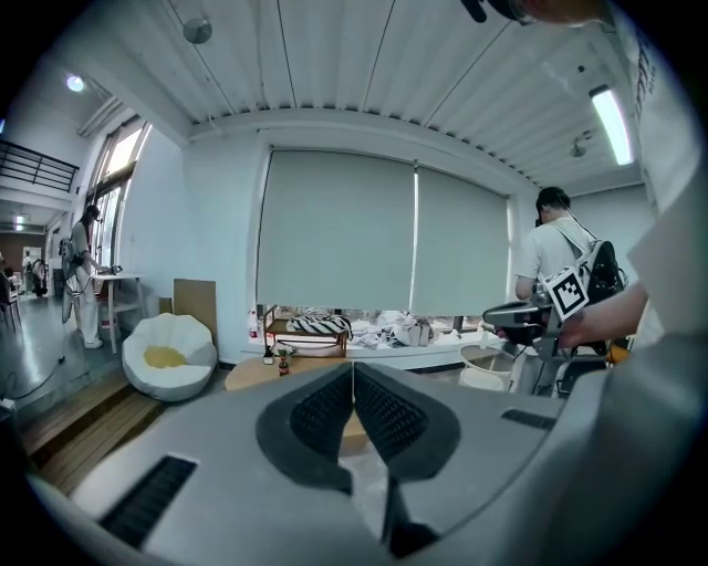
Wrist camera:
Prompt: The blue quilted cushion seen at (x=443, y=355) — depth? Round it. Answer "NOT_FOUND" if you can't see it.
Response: NOT_FOUND

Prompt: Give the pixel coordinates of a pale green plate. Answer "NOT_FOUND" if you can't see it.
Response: NOT_FOUND

Prompt: Find any tabletop. Give the pixel, then the depth in m. Answer "NOT_FOUND" if you can't see it.
Response: (x=257, y=370), 1.0 m

